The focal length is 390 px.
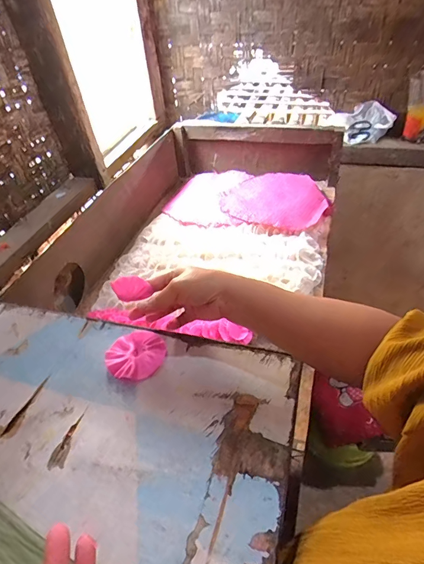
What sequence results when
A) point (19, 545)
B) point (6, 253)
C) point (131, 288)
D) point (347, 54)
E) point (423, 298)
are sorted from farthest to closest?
point (423, 298)
point (347, 54)
point (6, 253)
point (131, 288)
point (19, 545)

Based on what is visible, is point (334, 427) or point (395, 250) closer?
point (334, 427)

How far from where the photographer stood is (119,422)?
0.421 meters

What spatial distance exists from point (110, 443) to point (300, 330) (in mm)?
233

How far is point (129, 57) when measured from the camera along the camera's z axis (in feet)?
4.542

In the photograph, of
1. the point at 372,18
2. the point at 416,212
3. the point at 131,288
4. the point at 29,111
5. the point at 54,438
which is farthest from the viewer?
the point at 416,212

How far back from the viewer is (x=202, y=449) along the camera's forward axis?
393 millimetres

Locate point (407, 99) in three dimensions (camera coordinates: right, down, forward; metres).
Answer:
(0.581, -0.544, 1.146)

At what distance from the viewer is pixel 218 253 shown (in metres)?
0.994

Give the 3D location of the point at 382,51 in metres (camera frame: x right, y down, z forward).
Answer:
(0.525, -0.709, 1.184)

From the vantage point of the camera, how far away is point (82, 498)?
1.202 feet

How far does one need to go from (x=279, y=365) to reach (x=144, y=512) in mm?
210

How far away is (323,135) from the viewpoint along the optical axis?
1.156 metres

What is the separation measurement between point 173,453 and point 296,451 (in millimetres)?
300

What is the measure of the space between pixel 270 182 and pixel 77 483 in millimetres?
1029

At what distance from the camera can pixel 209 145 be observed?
1.319 metres

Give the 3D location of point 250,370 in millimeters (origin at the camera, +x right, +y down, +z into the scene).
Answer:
(46, 106, 461)

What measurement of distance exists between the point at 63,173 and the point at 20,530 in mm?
907

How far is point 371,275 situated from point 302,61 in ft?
2.703

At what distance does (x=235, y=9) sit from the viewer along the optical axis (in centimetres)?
116.5

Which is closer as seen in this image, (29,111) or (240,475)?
(240,475)

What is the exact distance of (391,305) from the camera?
1.574 meters
